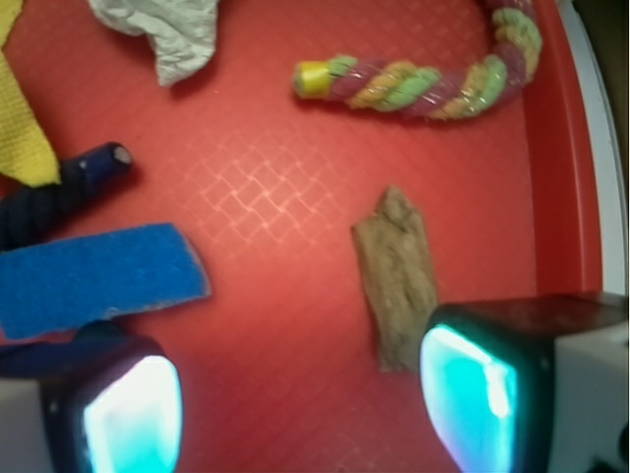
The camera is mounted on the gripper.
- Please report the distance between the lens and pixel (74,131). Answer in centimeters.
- 11.9 centimeters
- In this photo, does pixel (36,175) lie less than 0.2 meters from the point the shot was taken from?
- yes
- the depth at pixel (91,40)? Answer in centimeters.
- 12.3 centimeters
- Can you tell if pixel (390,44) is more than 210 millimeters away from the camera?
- no
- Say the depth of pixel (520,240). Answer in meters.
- 0.128 meters
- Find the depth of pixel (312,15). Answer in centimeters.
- 13.0 centimeters
